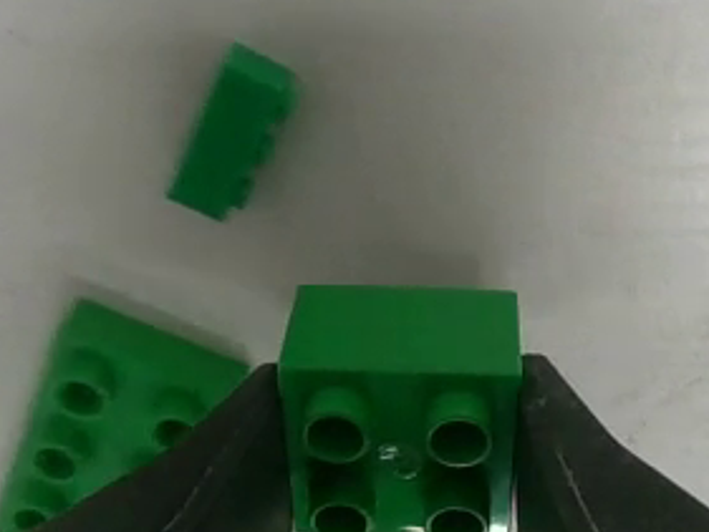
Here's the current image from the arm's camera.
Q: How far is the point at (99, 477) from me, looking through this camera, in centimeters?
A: 17.4
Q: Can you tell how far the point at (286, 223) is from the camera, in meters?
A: 0.156
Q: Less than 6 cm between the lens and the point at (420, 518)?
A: no
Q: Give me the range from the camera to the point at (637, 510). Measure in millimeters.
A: 86
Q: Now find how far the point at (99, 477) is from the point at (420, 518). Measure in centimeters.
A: 6.1
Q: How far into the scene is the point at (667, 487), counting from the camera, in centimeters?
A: 9.2
